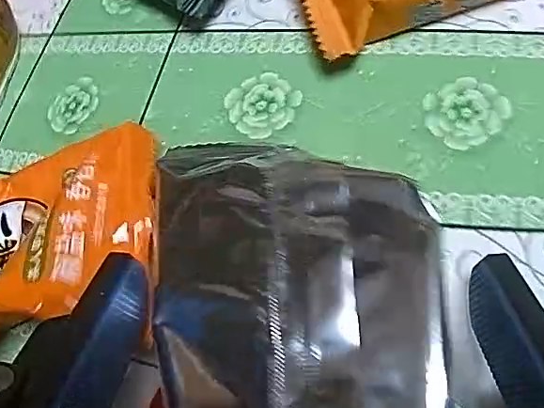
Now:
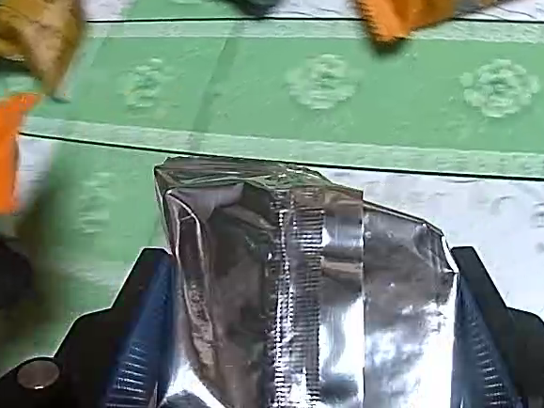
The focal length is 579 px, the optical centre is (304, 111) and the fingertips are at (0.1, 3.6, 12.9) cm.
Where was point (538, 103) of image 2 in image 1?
[510, 132]
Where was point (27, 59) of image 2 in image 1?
out of view
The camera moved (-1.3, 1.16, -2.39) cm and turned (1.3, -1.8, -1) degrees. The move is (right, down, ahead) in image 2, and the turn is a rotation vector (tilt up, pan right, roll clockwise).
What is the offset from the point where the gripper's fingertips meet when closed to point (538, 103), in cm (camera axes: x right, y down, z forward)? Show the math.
Match in image 1: (510, 132)
Lens distortion: significant, but it mostly cancels in the depth
Without the rotation = (510, 132) rotated by (-1.3, 1.8, 1) degrees = (530, 149)
Disparity in y = 149 - 103 = 46 px
Pixels from centre = 149 - 111 = 38 px
Depth = (focal length * move down - pixels from centre * move ahead) / disparity = (579 * 1.16 - 38 * (-2.39)) / 46 = (671.64 - (-90.82)) / 46 = 762.46 / 46 = 16.6 cm
Right of the camera: about 7.1 cm
Down from the camera: about -0.2 cm
From the fingertips = (right, down, depth) - fingertips = (7.1, -0.2, 16.6) - (0.1, 3.6, 12.9) = (7.0, -3.8, 3.7) cm
Between the fingers? no
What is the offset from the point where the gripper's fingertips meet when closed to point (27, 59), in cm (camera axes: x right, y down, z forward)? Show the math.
Match in image 1: out of view, so can't triangulate
Estimated depth: about 21.8 cm
Right of the camera: about -11.4 cm
Down from the camera: about -2.1 cm
From the fingertips = (right, down, depth) - fingertips = (-11.4, -2.1, 21.8) - (0.1, 3.6, 12.9) = (-11.5, -5.7, 8.9) cm
Between the fingers? no
